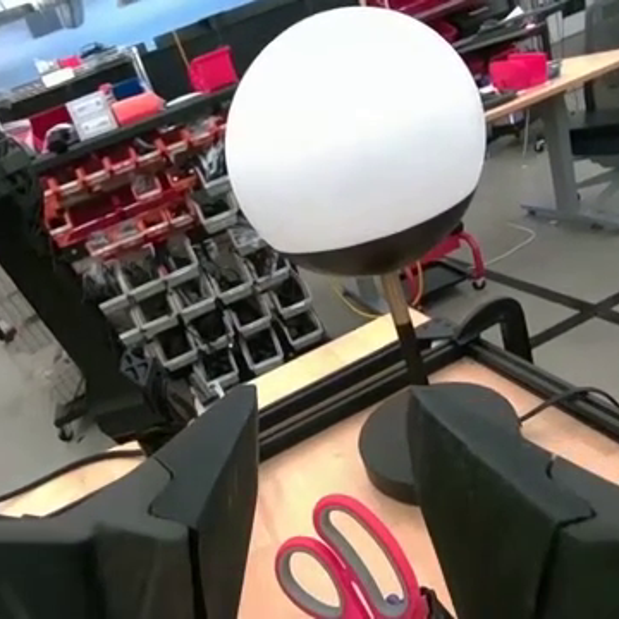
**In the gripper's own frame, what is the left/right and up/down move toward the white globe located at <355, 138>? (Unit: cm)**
right: 4.1 / up: 3.5

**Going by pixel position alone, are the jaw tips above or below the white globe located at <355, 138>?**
below

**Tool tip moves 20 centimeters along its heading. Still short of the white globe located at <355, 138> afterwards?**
yes

